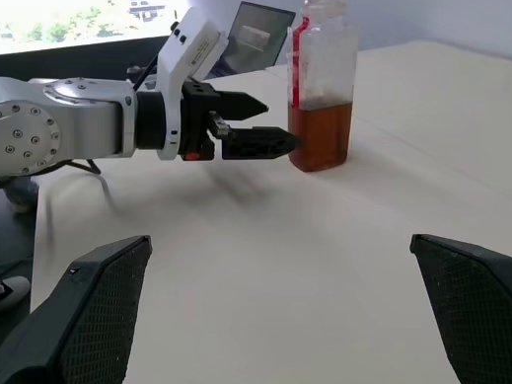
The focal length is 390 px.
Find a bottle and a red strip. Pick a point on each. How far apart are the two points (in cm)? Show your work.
Bottle: pixel (323, 57), depth ~ 34.7 cm
Red strip: pixel (303, 26), depth ~ 33.6 cm
Offset across the image ~ 3.0 cm
Depth offset = 34.7 - 33.6 = 1.1 cm
Straight-line distance = sqrt(offset across the image**2 + depth offset**2) = sqrt(3.0**2 + 1.1**2) = 3.2 cm
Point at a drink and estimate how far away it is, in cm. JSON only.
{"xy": [323, 129], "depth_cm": 38.7}
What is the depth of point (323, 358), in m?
0.238
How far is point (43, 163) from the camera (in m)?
0.293
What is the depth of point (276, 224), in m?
0.352
